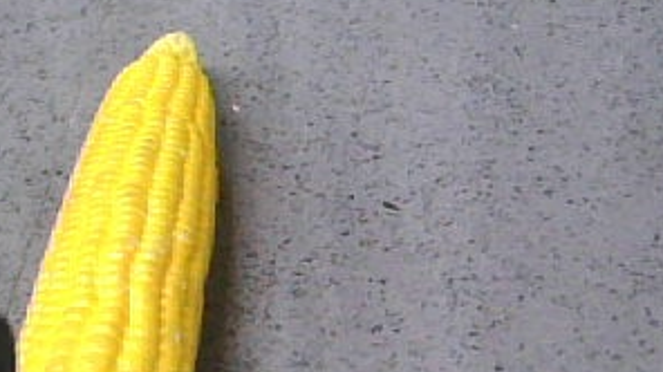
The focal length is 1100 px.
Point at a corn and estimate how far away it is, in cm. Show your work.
Location: (115, 305)
Edge pixels: (48, 249), (205, 275)
Size in pixels = √((205 − 48)² + (275 − 249)²) = 159 px
Actual size ≈ 4.5 cm
Distance = focal length × actual size ÷ size in pixels = 1100 × 4.5 ÷ 159 = 31.1 cm
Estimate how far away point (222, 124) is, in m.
0.420
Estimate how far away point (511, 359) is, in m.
0.328
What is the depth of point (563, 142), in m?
0.400
